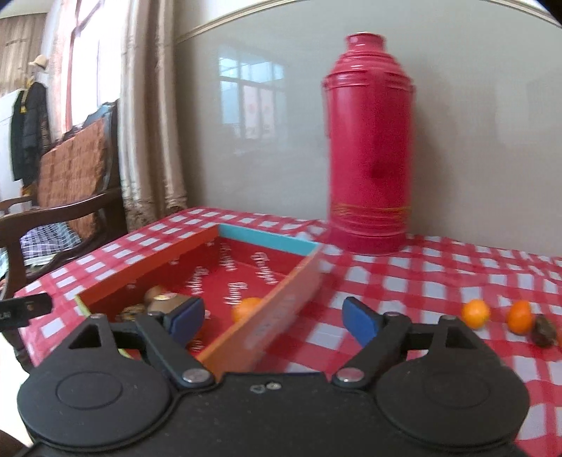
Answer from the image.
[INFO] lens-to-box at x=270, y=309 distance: 22.1 cm
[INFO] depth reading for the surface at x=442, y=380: 4.7 cm
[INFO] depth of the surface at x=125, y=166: 66.1 cm
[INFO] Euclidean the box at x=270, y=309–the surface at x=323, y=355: 6.7 cm
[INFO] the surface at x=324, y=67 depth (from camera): 46.5 cm
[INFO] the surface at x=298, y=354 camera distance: 22.7 cm
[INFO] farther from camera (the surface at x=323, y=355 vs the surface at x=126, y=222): the surface at x=126, y=222
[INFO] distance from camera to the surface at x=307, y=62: 47.6 cm
